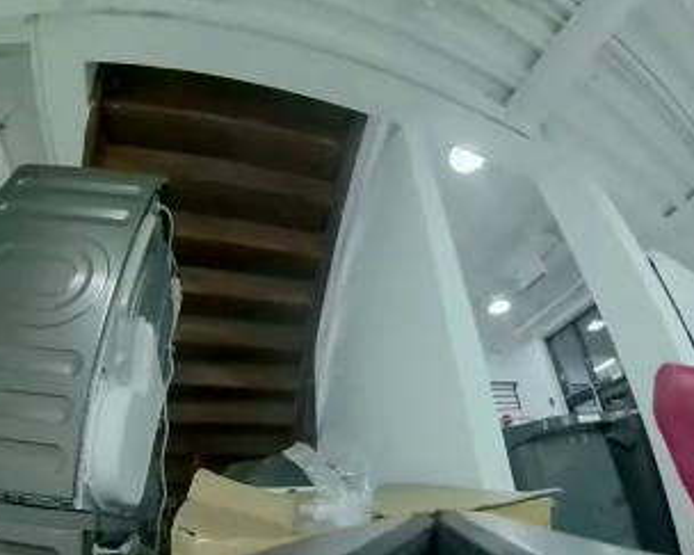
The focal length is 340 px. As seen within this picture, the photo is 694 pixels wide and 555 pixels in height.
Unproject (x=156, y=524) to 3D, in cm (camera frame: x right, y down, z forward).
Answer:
(-54.8, 61.5, 75.1)

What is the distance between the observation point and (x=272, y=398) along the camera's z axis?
2.097 metres

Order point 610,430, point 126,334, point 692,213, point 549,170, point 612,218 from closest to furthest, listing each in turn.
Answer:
point 126,334 → point 610,430 → point 612,218 → point 549,170 → point 692,213

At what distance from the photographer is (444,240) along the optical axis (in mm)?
1100

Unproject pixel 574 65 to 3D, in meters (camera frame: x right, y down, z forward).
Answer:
(0.970, -1.048, 1.300)

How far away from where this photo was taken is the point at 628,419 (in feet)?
3.395

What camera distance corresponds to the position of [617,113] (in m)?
1.596

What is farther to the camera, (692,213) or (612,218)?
(692,213)

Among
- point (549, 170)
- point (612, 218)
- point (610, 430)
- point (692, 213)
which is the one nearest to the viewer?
point (610, 430)

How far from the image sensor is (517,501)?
38.0 centimetres

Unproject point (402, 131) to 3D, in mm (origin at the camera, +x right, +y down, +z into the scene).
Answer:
(230, -665, 1534)

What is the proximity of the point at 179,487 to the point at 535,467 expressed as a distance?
2.057m

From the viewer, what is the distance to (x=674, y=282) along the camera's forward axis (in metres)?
2.300

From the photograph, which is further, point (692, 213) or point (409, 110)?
point (692, 213)

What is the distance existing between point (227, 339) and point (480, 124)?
5.461ft

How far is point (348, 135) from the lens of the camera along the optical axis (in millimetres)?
1716

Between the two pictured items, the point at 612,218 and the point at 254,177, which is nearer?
the point at 612,218

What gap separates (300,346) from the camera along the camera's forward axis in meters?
1.960

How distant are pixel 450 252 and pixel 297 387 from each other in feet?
4.440

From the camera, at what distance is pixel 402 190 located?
1.391 m

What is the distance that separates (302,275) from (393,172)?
746 millimetres

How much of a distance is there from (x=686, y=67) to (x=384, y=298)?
2159mm

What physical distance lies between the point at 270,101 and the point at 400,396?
1497mm
